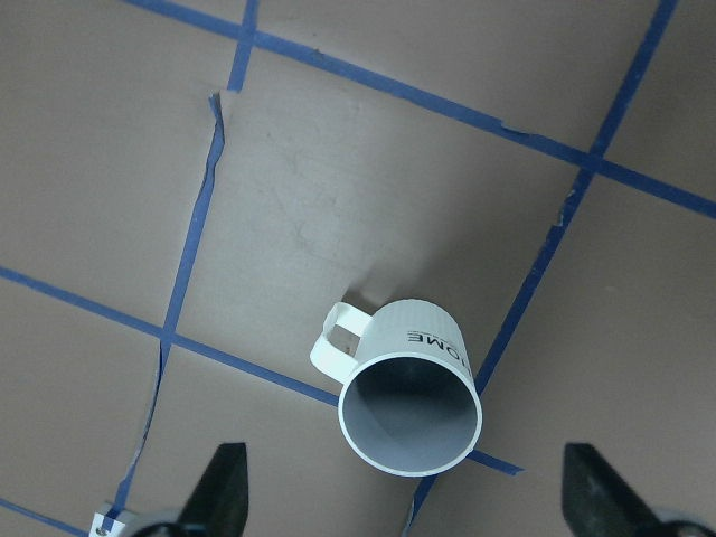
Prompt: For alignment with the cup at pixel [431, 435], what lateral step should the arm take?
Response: Right: 31 mm.

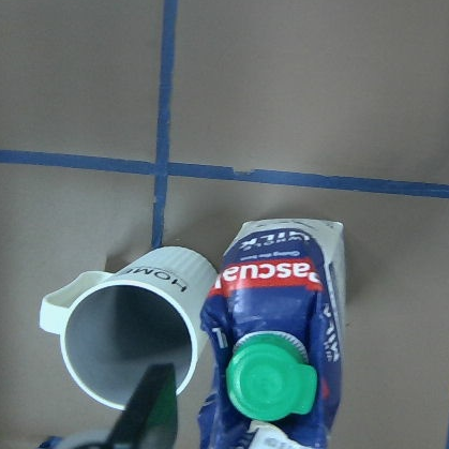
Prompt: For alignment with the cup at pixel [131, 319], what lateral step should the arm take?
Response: Left: 132 mm.

